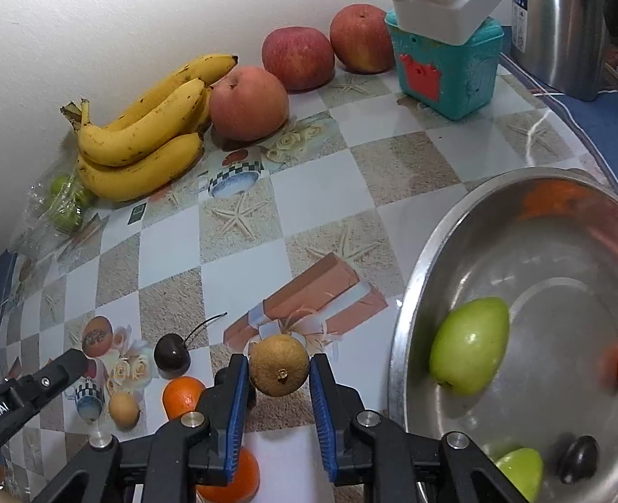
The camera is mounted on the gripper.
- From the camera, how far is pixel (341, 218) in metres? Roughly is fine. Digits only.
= 0.20
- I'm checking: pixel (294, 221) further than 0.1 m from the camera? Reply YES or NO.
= YES.
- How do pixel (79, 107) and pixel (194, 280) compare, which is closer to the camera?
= pixel (194, 280)
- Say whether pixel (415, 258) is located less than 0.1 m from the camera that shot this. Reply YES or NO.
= NO.
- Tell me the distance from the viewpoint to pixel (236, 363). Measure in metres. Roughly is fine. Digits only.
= 0.11
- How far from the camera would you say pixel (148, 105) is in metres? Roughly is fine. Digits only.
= 0.26
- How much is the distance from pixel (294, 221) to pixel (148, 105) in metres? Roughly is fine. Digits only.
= 0.22
